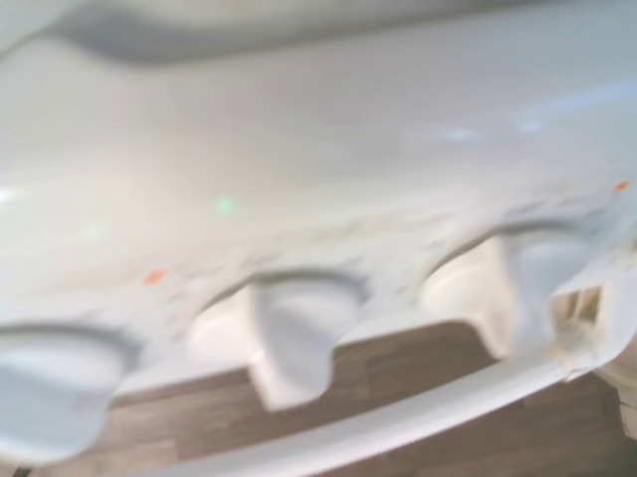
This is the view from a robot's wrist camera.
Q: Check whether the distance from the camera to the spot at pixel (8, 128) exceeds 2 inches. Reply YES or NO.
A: YES
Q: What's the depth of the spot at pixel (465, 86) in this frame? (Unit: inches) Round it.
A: 5 inches
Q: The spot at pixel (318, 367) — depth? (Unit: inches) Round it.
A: 7 inches
